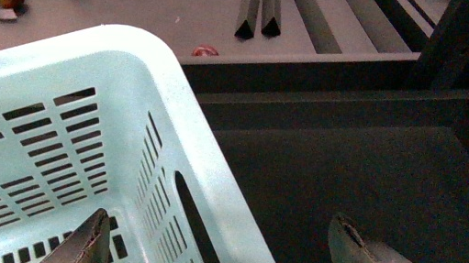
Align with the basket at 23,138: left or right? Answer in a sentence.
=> For alignment with the basket at 23,138, the direction of travel is left.
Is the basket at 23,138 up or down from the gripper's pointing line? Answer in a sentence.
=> To aim directly at the basket at 23,138, the end effector must shift, in its own frame, down.
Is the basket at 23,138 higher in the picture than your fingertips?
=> Yes.
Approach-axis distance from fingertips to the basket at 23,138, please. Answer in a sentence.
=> Ignoring sideways offset, the basket at 23,138 is ahead of the fingertips along the gripper's pointing direction by 13.1 centimetres.
